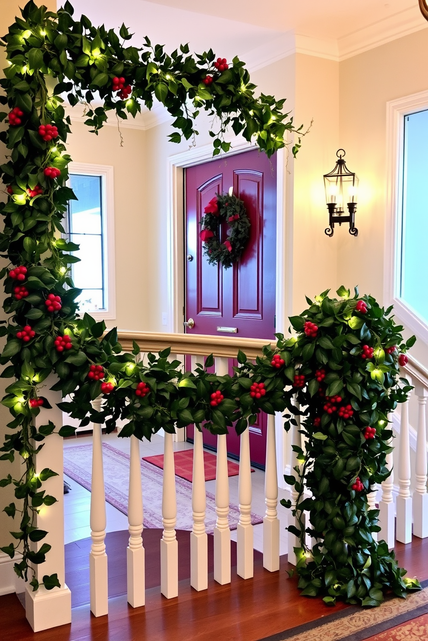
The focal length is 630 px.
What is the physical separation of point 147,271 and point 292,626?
4127mm

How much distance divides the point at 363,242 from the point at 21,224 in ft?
8.57

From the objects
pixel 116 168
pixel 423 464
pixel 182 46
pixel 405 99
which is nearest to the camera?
pixel 182 46

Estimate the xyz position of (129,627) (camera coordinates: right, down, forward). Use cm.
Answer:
(-27, 96, 198)

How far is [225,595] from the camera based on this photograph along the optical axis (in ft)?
7.15

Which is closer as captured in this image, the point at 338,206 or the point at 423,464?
the point at 423,464

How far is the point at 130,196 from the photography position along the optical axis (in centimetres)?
564

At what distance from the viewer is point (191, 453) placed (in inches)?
192

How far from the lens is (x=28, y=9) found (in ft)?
6.01

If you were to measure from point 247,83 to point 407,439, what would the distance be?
1593 mm

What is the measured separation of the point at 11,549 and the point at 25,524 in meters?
0.10

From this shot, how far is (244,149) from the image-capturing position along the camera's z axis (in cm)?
444

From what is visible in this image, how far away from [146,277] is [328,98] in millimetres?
2413

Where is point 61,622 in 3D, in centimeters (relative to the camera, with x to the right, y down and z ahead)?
(-48, 95, 198)

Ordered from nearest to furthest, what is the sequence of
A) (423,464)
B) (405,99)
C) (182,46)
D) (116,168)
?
(182,46) < (423,464) < (405,99) < (116,168)

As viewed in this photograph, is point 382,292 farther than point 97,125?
Yes

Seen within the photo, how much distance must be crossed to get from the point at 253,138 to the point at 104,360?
2.54 metres

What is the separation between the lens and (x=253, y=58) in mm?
4273

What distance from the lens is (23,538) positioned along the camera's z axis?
1964mm

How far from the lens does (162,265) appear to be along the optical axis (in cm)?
553

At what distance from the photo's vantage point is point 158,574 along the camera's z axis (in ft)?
8.48

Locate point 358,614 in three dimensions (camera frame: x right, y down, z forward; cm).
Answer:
(48, 97, 208)
